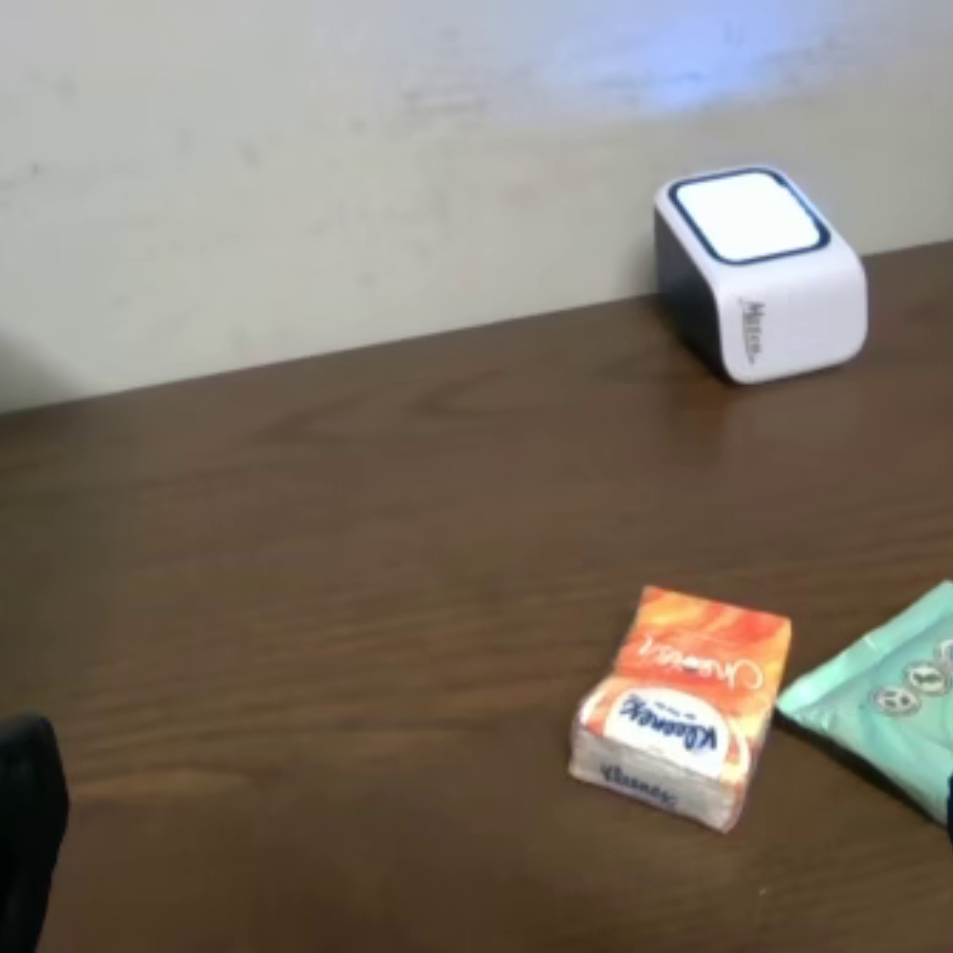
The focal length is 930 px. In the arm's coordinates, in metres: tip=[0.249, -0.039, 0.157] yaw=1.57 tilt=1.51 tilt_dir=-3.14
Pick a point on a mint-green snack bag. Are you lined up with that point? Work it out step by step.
Mint-green snack bag: at (931, 672)
Spot straight below the gripper: below the image
Error right in the image ≈ 0.128 m
Error up in the image ≈ 0.159 m
Image right, in the arm's axes = (cos(yaw), sin(yaw)) = (cos(1.57), sin(1.57)) = (0.001, 1.000)
Image up, in the arm's axes = (-sin(yaw), cos(yaw)) = (-1.000, 0.001)
Move = error right × image right + error up × image up = 0.128 × (0.001, 1.000) + 0.159 × (-1.000, 0.001) = (-0.159, 0.128) m
Target = tip + move = (0.249, -0.039) + (-0.159, 0.128) = (0.090, 0.089) m
Length of the move = √((-0.159)² + 0.128²) = 0.204 m
Lined up (within 0.02 m)? 0.204 ≥ 0.02, so no
